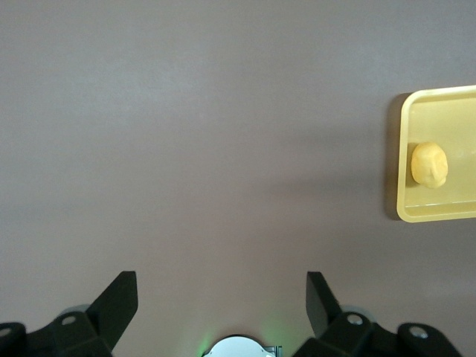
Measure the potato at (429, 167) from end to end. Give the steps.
True size ≈ 8.9 cm
Endpoints: (429, 142), (429, 187)
Size in pixels = 187 - 142 = 45 px
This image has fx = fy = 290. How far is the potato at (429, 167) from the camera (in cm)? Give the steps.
Depth = focal length · true size / size in pixels = 290 · 8.9 / 45 = 57.4 cm
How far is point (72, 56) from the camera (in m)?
0.545
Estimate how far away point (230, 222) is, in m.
0.619
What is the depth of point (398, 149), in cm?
57.6
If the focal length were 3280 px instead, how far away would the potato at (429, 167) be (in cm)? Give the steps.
Depth = focal length · true size / size in pixels = 3280 · 8.9 / 45 = 648.7 cm
